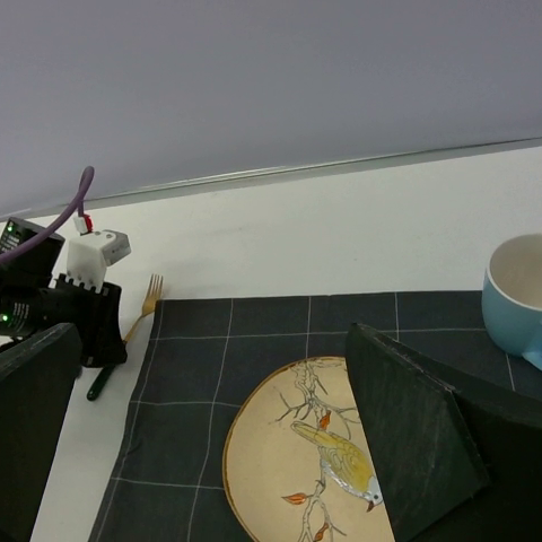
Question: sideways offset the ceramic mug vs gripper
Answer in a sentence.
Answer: The arm's lateral step to align the jaws with the ceramic mug is 27.5cm to the right.

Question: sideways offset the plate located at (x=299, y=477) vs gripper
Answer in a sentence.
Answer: The arm's lateral step to align the jaws with the plate is 8.4cm to the right.

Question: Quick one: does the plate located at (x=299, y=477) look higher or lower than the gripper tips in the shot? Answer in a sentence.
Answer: The plate located at (x=299, y=477) is lower in the shot.

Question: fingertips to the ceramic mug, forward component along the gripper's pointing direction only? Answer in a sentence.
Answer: Only counting the approach direction, the ceramic mug is forward of the fingertip plane by 18.0cm.

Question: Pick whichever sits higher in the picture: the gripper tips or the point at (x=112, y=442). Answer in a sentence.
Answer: The gripper tips are higher in the picture.

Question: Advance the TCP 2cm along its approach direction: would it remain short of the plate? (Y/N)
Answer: Y.

